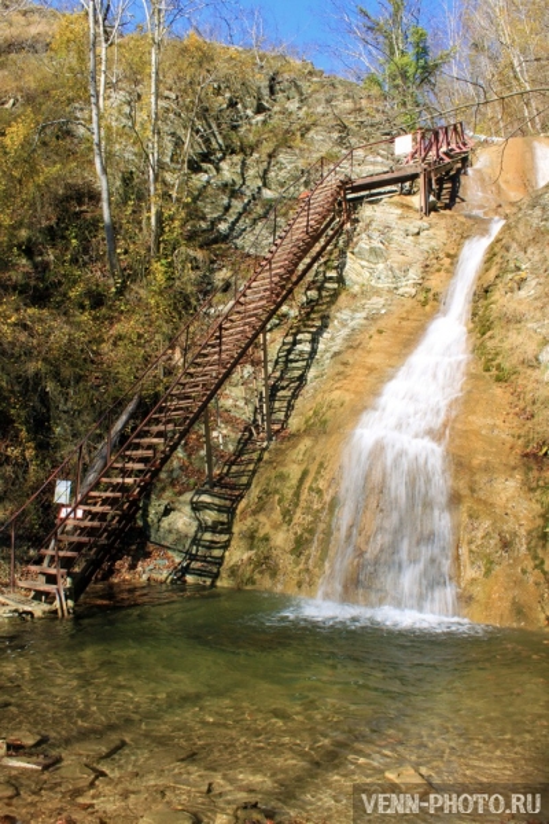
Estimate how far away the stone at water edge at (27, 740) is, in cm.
620.3
